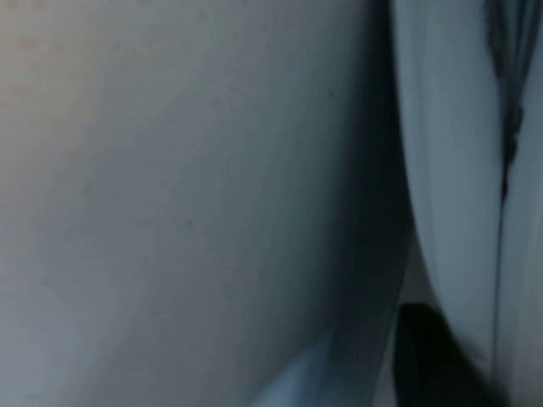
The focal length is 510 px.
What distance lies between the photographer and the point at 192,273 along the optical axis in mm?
87

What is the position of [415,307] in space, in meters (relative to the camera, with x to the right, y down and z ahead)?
(0.031, 0.020, 0.108)

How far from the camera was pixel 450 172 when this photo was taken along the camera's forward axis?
87 millimetres

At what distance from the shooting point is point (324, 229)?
10.7 cm

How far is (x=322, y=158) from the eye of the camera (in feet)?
0.327

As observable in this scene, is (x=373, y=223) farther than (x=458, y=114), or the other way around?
(x=373, y=223)

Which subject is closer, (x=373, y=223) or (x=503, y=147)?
(x=503, y=147)

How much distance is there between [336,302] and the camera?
11.8 cm

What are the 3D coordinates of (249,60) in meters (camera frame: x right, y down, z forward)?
(-0.003, -0.024, 0.082)

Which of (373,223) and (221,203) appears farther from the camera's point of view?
(373,223)

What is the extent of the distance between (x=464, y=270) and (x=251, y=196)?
0.129 feet

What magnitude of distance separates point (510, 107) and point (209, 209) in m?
0.052

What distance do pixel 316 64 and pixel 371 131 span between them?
0.023 meters

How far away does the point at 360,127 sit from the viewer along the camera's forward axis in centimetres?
10.4

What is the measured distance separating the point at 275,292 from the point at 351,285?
2.5cm

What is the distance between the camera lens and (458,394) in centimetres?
7.4

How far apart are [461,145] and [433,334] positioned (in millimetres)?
34

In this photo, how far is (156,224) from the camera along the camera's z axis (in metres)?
0.080

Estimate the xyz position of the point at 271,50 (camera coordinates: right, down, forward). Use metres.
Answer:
(0.000, -0.026, 0.084)

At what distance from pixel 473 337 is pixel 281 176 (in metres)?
0.044

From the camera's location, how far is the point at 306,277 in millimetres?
108
